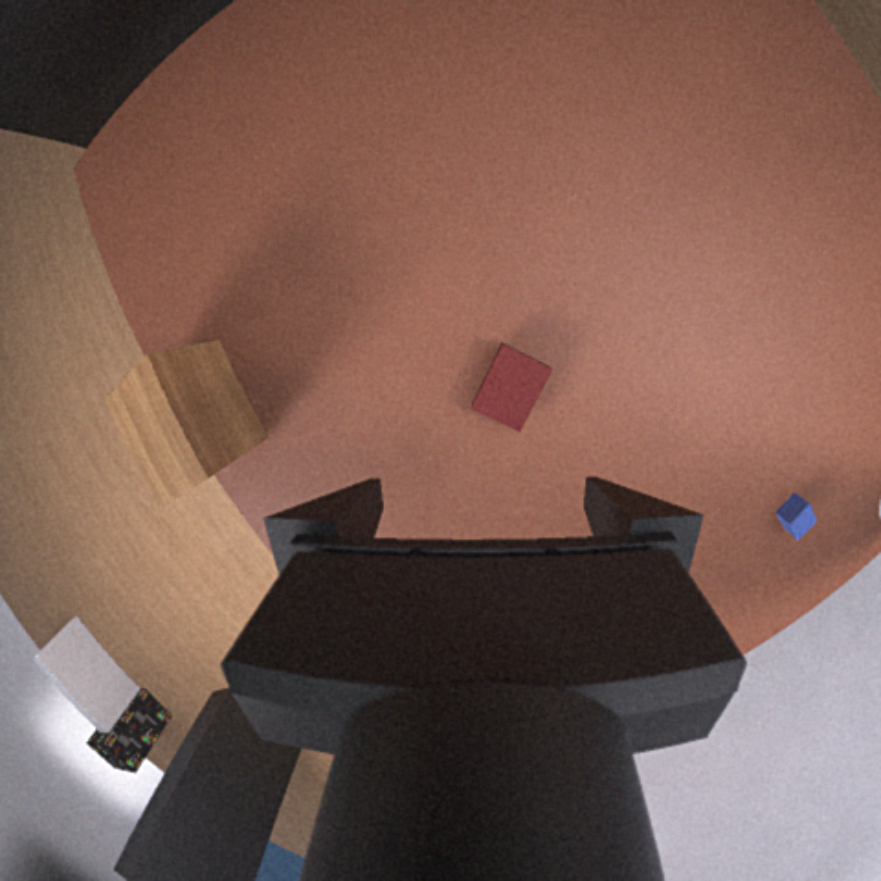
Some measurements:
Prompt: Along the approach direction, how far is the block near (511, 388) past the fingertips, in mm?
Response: around 109mm

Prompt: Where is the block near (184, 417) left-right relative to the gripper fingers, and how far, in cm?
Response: left by 18.2cm

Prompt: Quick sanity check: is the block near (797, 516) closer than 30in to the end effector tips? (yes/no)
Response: yes

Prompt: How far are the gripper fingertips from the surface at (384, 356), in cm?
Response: around 15.0cm

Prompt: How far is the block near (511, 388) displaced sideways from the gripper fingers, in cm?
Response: right by 1.8cm

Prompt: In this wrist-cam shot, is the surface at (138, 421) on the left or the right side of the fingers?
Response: left

